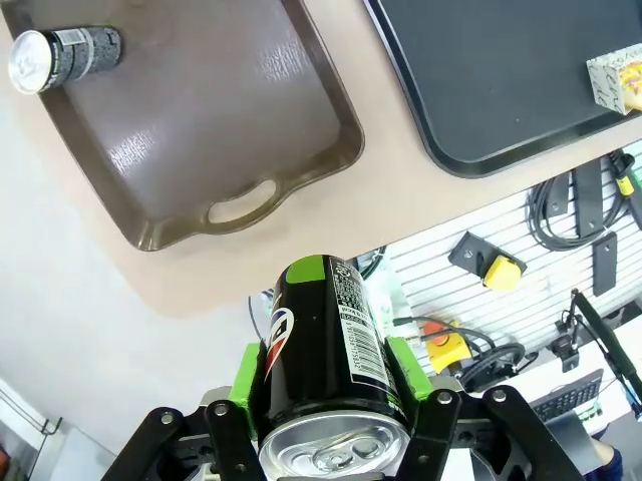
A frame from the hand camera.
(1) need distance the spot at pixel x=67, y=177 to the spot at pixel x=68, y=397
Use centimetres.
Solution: 276.3 centimetres
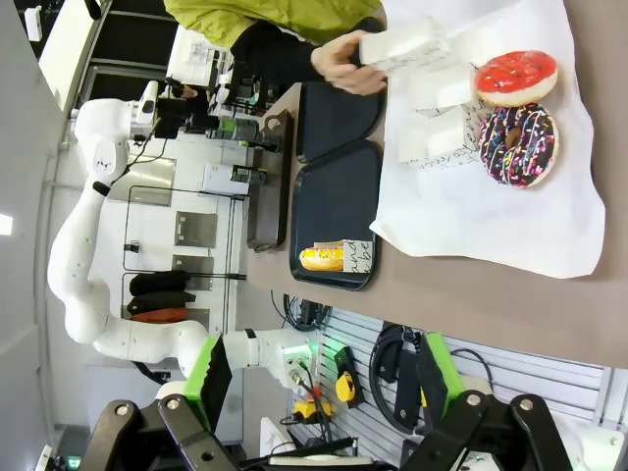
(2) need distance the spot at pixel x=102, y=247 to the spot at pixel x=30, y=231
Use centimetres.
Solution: 83.9 centimetres
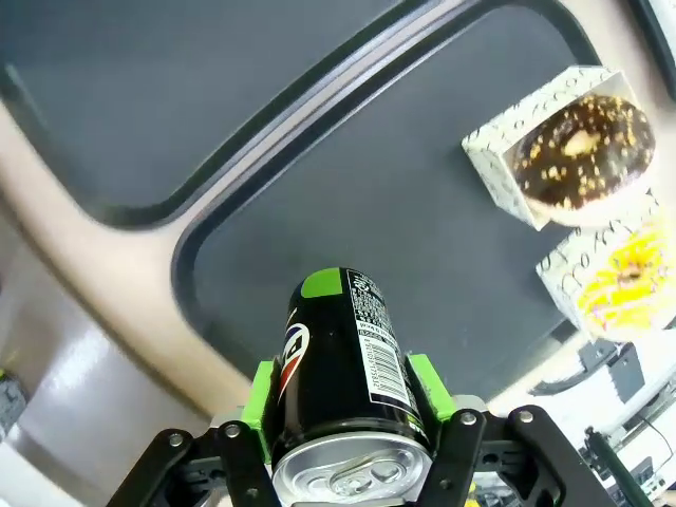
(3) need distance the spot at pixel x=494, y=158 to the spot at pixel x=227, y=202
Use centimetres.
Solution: 16.1 centimetres
